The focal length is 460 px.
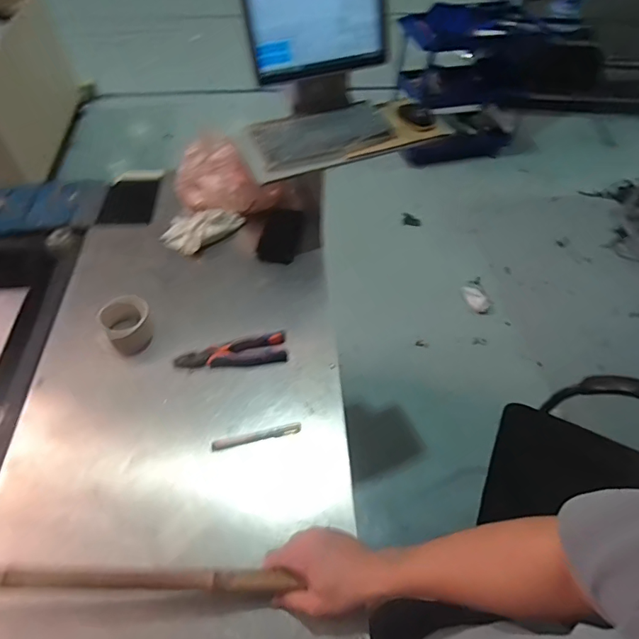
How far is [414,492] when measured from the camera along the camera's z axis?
1473 mm

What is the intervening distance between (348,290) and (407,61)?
3.697 ft

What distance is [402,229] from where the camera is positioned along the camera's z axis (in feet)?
7.881

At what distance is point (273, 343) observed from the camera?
32.00 inches

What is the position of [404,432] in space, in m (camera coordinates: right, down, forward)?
(0.296, 0.392, 1.591)

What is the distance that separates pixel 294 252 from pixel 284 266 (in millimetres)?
43

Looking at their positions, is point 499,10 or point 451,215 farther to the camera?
point 451,215

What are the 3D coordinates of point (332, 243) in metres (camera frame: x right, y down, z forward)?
(0.070, -0.405, 2.439)

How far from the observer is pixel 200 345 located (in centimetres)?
80.5

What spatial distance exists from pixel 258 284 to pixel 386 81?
1821 millimetres

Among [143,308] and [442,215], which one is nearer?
[143,308]

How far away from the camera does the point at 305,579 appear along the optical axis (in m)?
0.545

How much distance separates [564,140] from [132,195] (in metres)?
2.314

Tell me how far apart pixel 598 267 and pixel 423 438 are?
1169mm

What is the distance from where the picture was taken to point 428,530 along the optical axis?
1.242 meters

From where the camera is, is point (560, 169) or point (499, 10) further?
point (560, 169)

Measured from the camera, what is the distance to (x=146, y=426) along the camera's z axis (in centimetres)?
71.4

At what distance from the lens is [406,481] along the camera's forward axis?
149.1 cm

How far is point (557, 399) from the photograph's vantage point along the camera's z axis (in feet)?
3.750

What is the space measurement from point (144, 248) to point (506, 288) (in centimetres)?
158.5

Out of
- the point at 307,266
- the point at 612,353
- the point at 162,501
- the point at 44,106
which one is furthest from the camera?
the point at 44,106

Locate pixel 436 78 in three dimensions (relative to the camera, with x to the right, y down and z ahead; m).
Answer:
(0.538, -1.103, 2.104)

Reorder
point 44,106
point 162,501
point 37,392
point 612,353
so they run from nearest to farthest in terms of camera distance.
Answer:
point 162,501 → point 37,392 → point 612,353 → point 44,106
